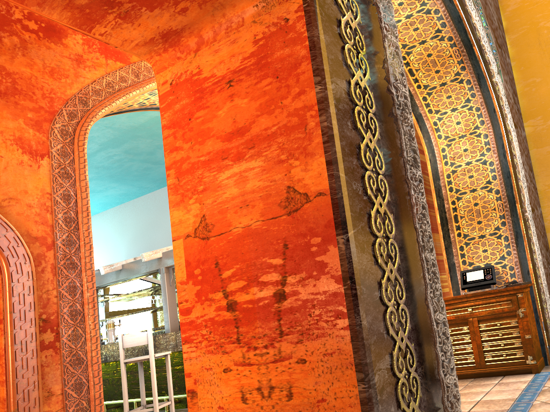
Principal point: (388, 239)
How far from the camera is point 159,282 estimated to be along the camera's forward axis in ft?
32.5

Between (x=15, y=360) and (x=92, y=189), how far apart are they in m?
7.07

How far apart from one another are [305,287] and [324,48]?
1127 millimetres

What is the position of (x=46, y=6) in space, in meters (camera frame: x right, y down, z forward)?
(-1.57, -1.07, 2.10)

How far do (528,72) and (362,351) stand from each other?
7.40m

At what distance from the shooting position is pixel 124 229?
10.7 m

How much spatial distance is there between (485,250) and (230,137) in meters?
4.40

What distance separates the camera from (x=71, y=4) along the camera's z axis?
2.11m

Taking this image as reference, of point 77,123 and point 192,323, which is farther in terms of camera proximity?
point 77,123

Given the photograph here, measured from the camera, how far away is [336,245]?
2.02m

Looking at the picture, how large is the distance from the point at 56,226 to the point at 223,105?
260 cm

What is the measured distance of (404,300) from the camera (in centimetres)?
234

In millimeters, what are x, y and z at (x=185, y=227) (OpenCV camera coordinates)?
(-1085, -63, 2477)

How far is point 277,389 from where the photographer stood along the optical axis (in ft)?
6.99

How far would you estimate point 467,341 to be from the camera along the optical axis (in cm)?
576

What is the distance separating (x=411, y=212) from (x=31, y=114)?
361 cm

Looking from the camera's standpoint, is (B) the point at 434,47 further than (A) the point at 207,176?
Yes

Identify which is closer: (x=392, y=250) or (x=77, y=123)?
(x=392, y=250)

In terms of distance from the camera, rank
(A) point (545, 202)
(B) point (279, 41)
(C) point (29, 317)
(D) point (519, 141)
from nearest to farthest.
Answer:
(B) point (279, 41) < (C) point (29, 317) < (D) point (519, 141) < (A) point (545, 202)

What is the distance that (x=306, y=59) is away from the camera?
2.15 m

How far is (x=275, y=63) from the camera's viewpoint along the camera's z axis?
7.34ft

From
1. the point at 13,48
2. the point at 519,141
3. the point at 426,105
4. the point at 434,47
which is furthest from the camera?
the point at 519,141

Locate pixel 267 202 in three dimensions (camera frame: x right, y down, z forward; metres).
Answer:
(-0.57, -0.18, 2.22)
